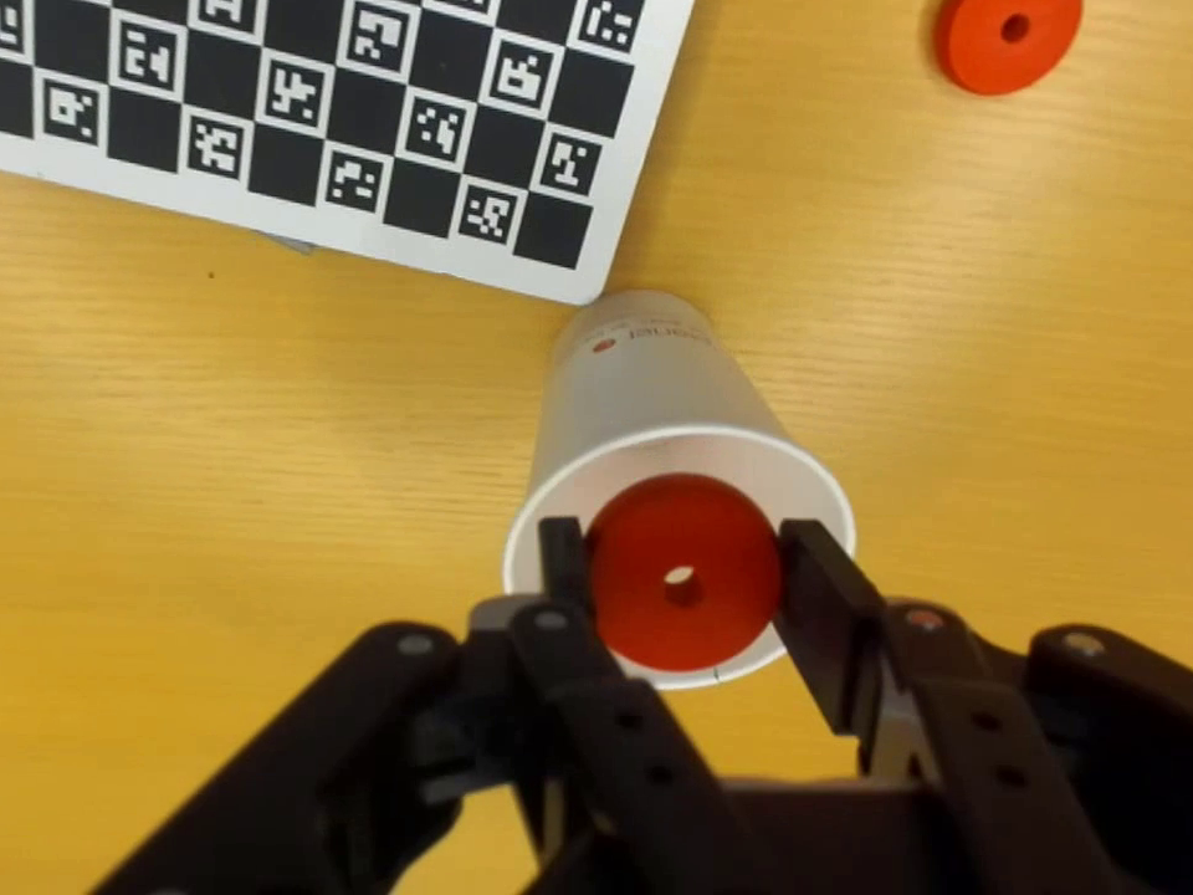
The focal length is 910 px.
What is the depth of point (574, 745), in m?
0.093
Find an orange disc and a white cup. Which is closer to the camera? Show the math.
Orange disc: pixel (1003, 39), depth ≈ 25.6 cm
White cup: pixel (655, 412), depth ≈ 20.4 cm
Compare the depths: 20.4 < 25.6
Closer: white cup
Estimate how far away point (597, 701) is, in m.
0.100
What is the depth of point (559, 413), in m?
0.239
